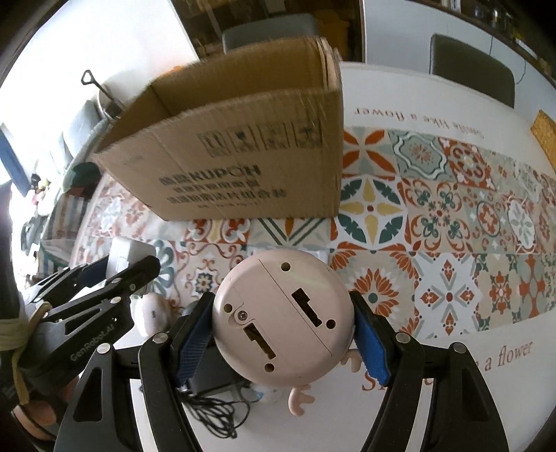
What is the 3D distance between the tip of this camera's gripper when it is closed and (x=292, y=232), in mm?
113

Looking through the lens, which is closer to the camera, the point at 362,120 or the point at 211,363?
the point at 211,363

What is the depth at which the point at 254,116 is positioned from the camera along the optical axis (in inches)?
4.25

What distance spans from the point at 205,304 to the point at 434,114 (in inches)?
17.71

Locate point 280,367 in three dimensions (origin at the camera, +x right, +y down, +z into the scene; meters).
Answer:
(0.000, 0.054, 0.080)

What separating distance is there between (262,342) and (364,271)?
0.148 metres

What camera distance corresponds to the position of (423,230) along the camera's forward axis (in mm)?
201

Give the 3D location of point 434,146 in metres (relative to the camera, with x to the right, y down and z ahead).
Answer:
(0.232, -0.141, 0.242)

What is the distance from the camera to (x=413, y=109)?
11.10 inches

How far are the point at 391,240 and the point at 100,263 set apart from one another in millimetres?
283

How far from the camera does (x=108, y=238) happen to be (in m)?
0.302

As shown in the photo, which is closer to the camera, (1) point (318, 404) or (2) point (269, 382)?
(2) point (269, 382)

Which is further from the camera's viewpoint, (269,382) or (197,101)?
(197,101)

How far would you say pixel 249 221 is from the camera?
249 mm

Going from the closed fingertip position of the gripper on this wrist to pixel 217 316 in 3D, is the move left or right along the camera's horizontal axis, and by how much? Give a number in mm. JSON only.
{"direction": "left", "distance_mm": 30}

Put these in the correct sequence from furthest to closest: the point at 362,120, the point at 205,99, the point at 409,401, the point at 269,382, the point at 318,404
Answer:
1. the point at 362,120
2. the point at 205,99
3. the point at 318,404
4. the point at 269,382
5. the point at 409,401

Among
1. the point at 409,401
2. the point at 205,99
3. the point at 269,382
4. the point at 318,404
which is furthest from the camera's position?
the point at 205,99

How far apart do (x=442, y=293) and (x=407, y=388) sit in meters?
0.181

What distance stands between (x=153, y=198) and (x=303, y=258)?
20.0cm

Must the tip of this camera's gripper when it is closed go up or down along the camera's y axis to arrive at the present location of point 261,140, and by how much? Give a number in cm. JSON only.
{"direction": "up", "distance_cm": 10.0}

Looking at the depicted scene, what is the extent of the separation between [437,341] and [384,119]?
322 millimetres

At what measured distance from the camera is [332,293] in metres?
0.089

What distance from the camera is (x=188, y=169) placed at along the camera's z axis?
0.524 feet

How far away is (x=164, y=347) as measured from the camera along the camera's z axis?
0.210 ft

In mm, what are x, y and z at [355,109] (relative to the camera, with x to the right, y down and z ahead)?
(126, -221, 300)

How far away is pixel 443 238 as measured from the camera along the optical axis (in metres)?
0.192

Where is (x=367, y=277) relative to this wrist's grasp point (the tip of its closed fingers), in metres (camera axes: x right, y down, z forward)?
(0.084, 0.001, 0.068)
